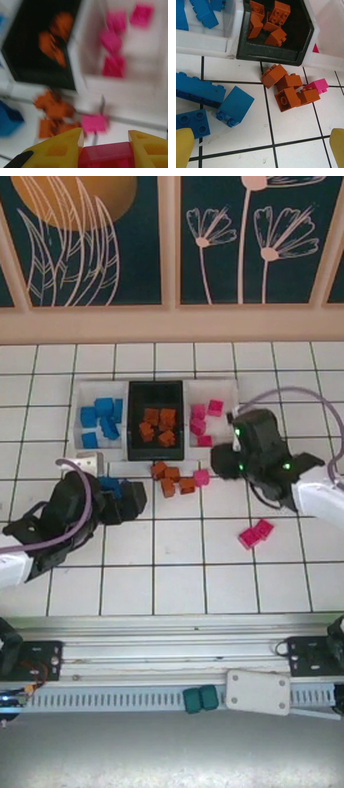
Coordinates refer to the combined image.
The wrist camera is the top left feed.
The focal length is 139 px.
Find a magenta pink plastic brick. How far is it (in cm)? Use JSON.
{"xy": [106, 156], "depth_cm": 6.5}
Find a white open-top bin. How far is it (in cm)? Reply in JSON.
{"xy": [131, 91], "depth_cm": 17.6}
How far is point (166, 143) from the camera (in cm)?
6.7
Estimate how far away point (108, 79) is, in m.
0.180
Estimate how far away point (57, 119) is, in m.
0.207
